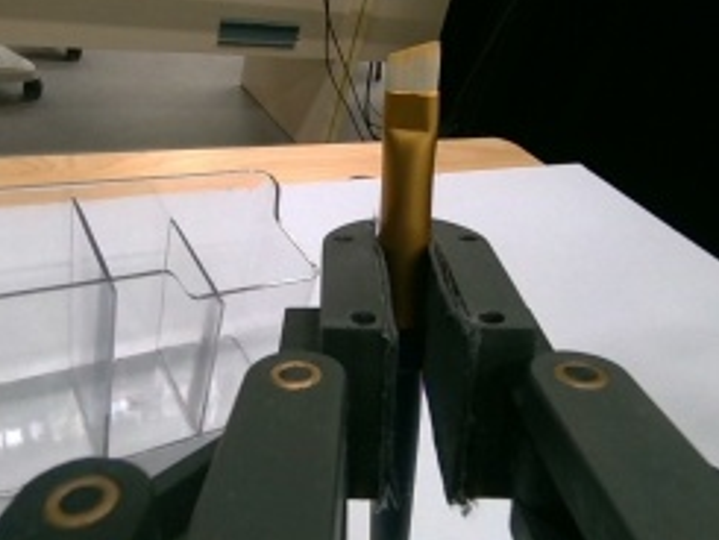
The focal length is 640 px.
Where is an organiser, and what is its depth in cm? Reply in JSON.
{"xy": [136, 277], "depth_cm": 21.2}
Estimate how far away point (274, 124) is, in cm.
200.2
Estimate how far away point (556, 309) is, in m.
0.43
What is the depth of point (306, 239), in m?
0.43
